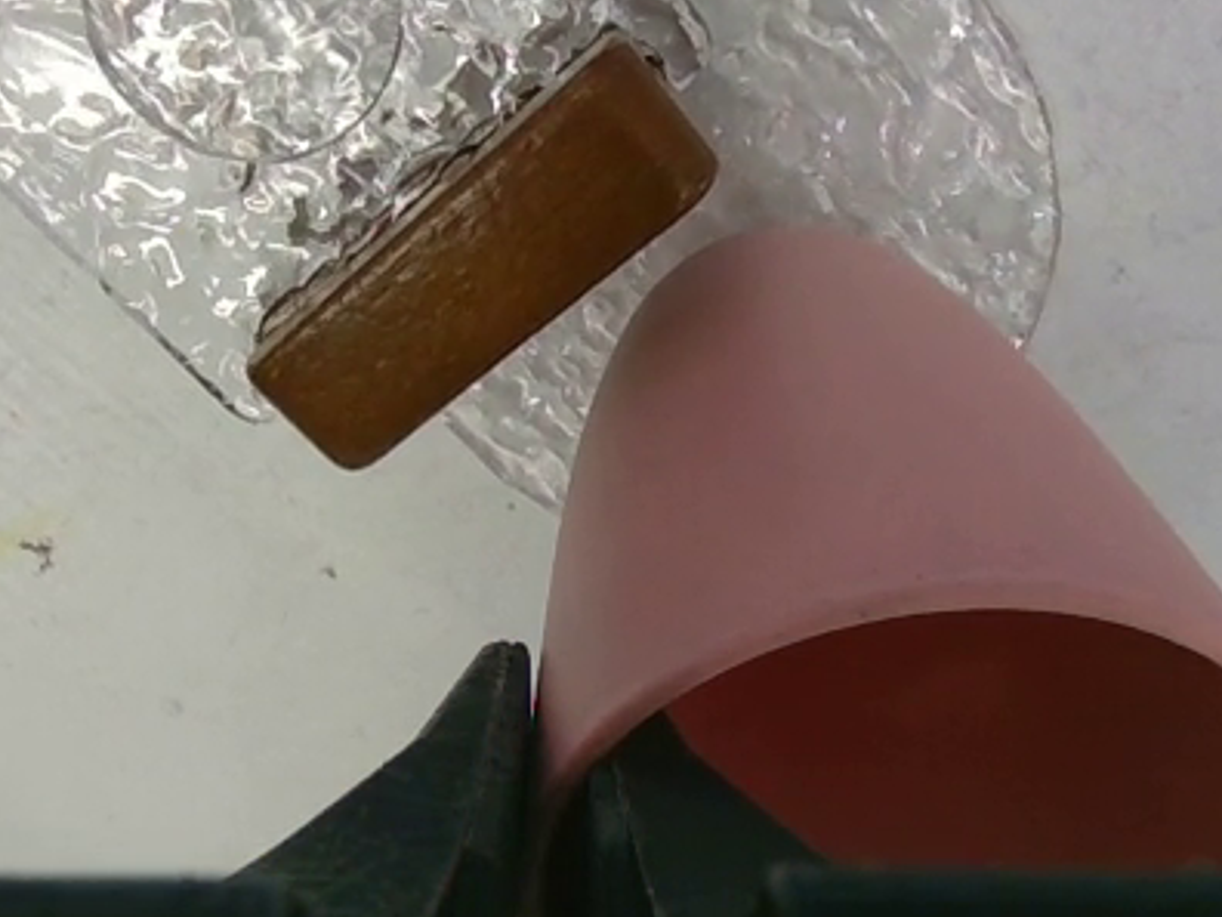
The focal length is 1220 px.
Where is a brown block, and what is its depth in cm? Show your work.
Position in the image: (597, 162)
Edge pixels: (287, 415), (674, 104)
Size in pixels = √((674 − 287)² + (415 − 104)²) = 496 px
True size ≈ 5.7 cm
Distance = focal length × true size ÷ size in pixels = 1220 × 5.7 ÷ 496 = 14.0 cm
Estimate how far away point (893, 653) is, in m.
0.17
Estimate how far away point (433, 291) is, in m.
0.14
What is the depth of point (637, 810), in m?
0.09
